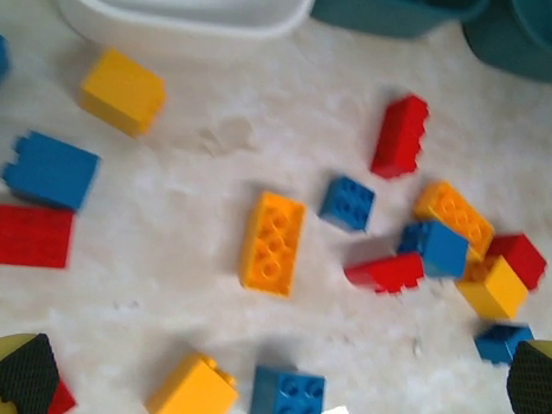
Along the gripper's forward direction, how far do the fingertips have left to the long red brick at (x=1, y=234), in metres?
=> About 0.137 m.
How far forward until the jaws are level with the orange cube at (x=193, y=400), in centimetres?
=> I'd say 10.8 cm.
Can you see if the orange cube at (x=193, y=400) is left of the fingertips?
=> Yes.
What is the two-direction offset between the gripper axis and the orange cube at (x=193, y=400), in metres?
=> It's 0.048 m to the left and 0.142 m down in the gripper's frame.
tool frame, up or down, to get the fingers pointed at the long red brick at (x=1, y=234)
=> It's down.
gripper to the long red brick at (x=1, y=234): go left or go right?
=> The answer is left.
